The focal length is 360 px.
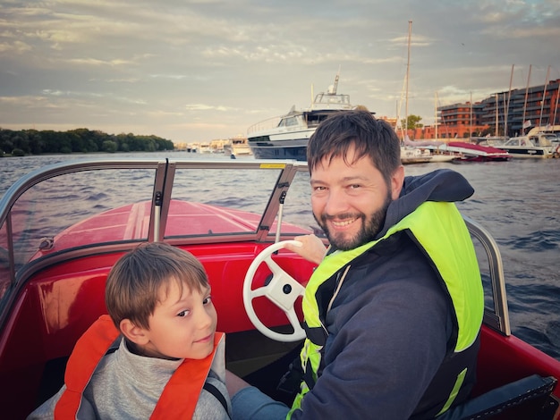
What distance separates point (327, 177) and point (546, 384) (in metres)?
1.00

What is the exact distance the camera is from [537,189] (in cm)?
1584

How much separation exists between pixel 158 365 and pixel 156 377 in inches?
1.5

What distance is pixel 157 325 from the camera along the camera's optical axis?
1.21 m

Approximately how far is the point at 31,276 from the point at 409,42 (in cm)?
3417

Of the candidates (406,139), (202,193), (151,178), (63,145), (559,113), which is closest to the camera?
(151,178)

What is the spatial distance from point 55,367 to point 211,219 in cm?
149

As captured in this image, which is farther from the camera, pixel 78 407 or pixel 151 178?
pixel 151 178

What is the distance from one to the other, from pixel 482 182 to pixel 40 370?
21.2 m

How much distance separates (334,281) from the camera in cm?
124

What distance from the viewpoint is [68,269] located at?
7.53 ft

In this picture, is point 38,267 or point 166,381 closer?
point 166,381

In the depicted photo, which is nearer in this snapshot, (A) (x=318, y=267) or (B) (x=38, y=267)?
(A) (x=318, y=267)

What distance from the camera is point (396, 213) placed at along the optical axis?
1124mm

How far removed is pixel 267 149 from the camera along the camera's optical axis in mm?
29859

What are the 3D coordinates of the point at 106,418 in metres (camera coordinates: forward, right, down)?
(1.18, -0.58, 0.69)

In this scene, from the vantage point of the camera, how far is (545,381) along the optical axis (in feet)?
3.94

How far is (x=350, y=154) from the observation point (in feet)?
4.14

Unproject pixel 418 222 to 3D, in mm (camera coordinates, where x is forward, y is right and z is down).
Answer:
(1008, 391, 34)

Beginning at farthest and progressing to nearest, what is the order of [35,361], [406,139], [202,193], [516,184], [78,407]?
[406,139]
[516,184]
[202,193]
[35,361]
[78,407]

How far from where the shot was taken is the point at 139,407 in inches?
45.7

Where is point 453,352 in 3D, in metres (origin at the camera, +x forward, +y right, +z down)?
(1.01, 0.49, 0.40)

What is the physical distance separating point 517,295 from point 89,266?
227 inches
